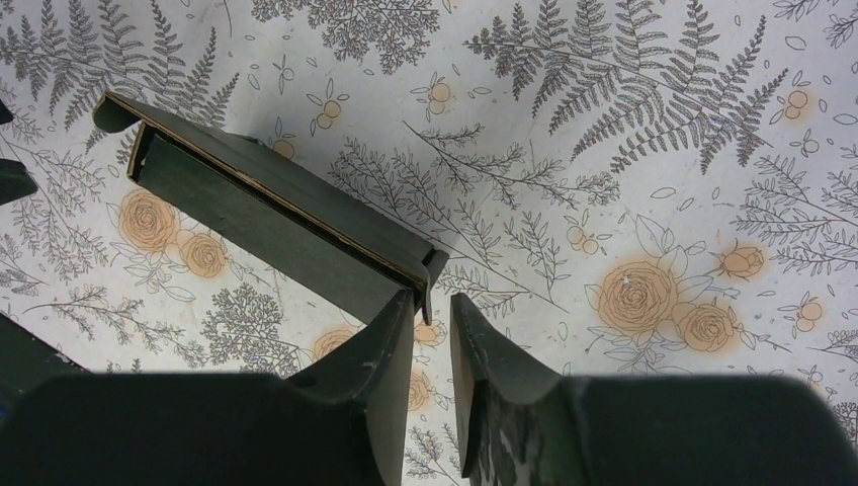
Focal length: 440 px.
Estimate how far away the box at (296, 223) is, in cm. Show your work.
True span ~ 13.4 cm
Edges: (96, 106), (428, 300)
Span in pixels = sqrt((428 - 96)**2 + (300 - 106)**2) = 385 px
Depth = focal length * true span / span in pixels = 440 * 13.4 / 385 = 15.3 cm
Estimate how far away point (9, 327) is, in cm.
28.8
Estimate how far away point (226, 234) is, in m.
0.176
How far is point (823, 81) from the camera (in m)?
0.212
